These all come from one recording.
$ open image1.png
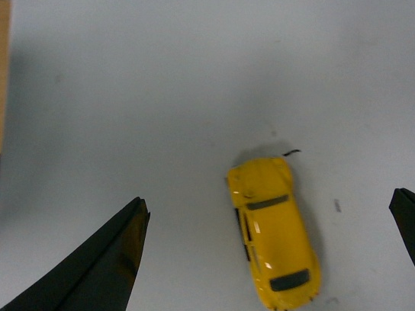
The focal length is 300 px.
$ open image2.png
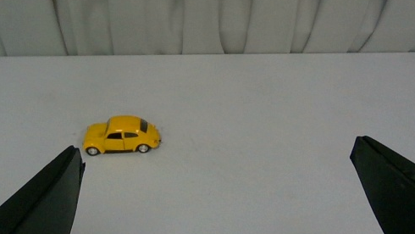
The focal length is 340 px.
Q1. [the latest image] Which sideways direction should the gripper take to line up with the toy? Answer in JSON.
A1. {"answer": "left"}

